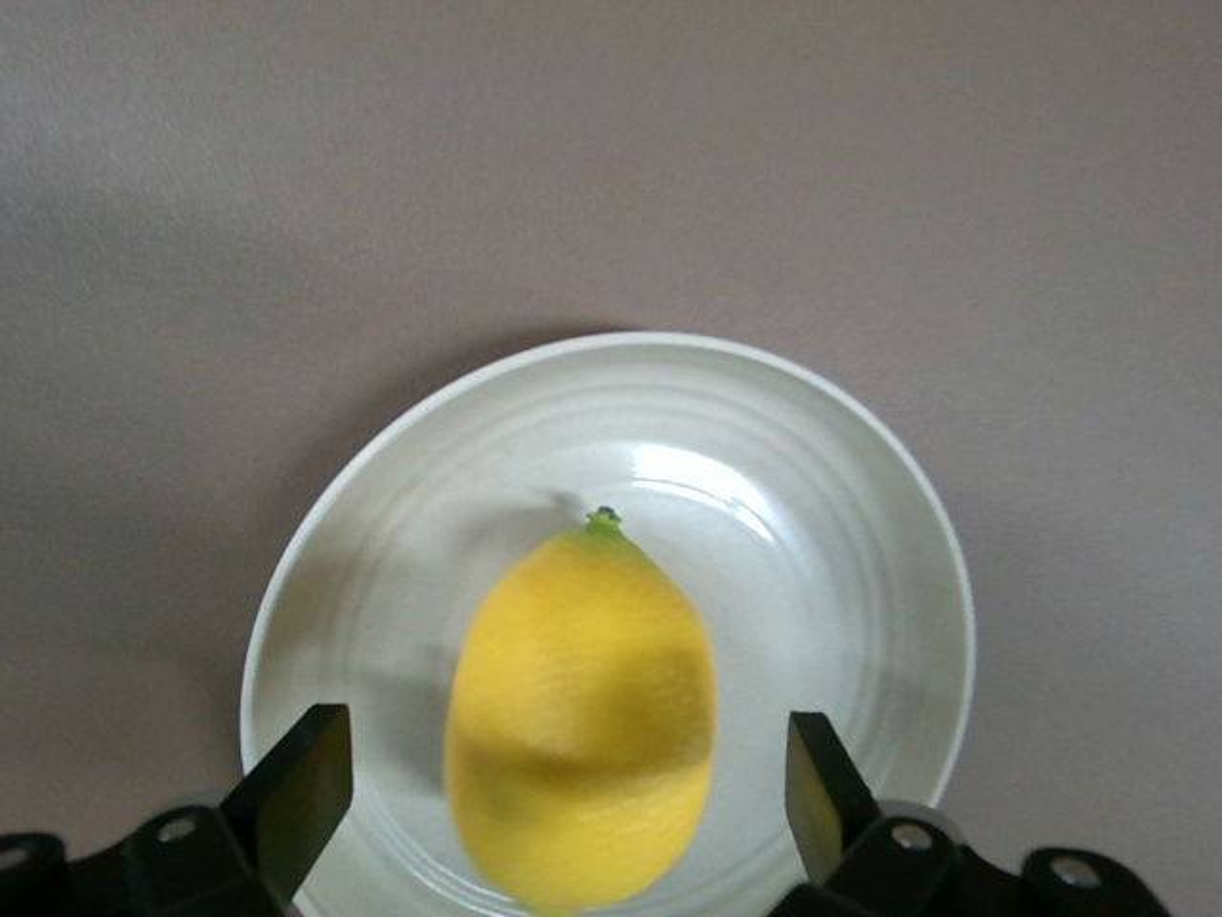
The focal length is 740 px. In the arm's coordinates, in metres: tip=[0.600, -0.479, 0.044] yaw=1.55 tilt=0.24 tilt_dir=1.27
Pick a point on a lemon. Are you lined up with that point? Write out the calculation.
Lemon: pixel (583, 702)
Spot straight below the gripper: (570, 746)
Error right in the image ≈ 0.002 m
Error up in the image ≈ 0.017 m
Image right, in the arm's axes = (cos(yaw), sin(yaw)) = (cos(1.55), sin(1.55)) = (0.021, 1.000)
Image up, in the arm's axes = (-sin(yaw), cos(yaw)) = (-1.000, 0.021)
Move = error right × image right + error up × image up = 0.002 × (0.021, 1.000) + 0.017 × (-1.000, 0.021) = (-0.017, 0.002) m
Goal = tip + move = (0.600, -0.479) + (-0.017, 0.002) = (0.583, -0.477) m
Length of the move = √((-0.017)² + 0.002²) = 0.017 m
Lined up (within 0.02 m)? 0.017 < 0.02, so yes
